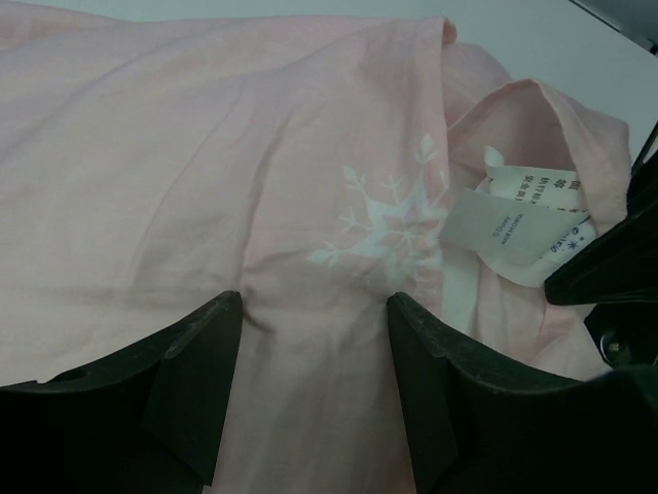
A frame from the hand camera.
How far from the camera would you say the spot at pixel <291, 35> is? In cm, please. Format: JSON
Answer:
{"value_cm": 21}
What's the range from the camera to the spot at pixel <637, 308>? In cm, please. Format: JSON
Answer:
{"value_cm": 35}
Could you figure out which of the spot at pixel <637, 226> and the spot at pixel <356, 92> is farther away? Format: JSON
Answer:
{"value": "spot at pixel <356, 92>"}
